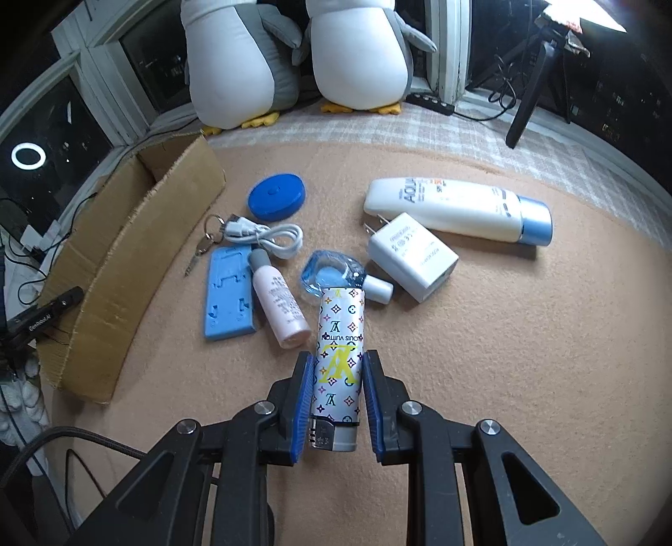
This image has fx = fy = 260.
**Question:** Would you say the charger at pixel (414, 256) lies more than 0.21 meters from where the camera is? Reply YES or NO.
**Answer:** NO

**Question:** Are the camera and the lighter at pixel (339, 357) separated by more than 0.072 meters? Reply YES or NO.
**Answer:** YES

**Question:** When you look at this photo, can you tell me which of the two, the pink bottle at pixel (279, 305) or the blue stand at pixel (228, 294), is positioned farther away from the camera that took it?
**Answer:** The blue stand

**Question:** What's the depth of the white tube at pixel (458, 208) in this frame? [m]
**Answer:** Around 0.155 meters

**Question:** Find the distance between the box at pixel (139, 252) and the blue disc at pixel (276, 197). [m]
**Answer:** Around 0.122 meters

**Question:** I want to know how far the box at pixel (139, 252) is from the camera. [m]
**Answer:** Around 0.157 meters

